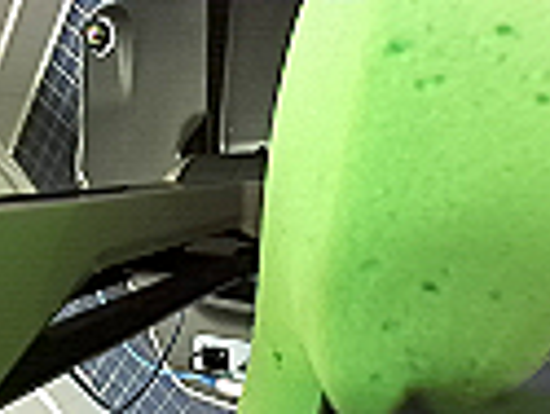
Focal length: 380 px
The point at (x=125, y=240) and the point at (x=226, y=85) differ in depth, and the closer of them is the point at (x=125, y=240).
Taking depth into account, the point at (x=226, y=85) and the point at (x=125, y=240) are 39 cm apart.
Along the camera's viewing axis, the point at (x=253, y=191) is 27 cm out.
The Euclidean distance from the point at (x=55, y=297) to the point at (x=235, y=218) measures 13 cm.
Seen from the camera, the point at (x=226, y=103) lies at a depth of 52 cm.
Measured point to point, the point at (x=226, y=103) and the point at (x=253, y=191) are 28 cm apart.
